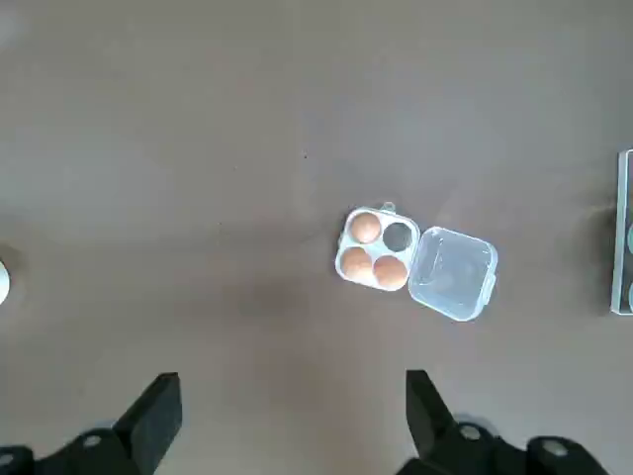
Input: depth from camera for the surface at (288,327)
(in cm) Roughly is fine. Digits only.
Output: 58
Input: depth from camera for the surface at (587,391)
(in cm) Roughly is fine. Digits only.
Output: 56
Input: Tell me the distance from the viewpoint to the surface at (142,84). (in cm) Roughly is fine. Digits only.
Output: 55
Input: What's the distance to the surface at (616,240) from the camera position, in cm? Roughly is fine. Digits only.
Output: 53
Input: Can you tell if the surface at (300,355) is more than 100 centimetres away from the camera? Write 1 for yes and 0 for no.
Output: 0
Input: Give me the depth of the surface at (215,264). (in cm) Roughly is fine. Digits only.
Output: 57
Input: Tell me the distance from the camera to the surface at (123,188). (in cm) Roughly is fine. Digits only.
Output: 57
